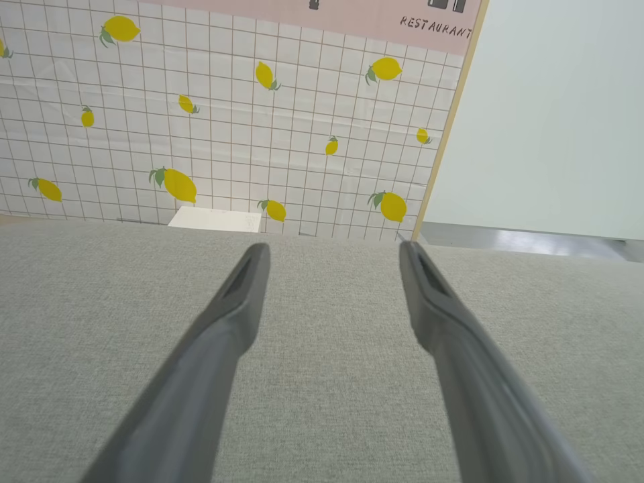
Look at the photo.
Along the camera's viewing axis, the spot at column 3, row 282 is 11.1 inches out.
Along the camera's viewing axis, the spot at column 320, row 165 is 34.3 inches out.
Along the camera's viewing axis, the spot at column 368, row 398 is 8.8 inches out.
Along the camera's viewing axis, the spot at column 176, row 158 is 32.8 inches out.
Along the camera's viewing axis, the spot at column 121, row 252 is 13.4 inches out.
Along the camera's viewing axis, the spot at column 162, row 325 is 10.1 inches out.
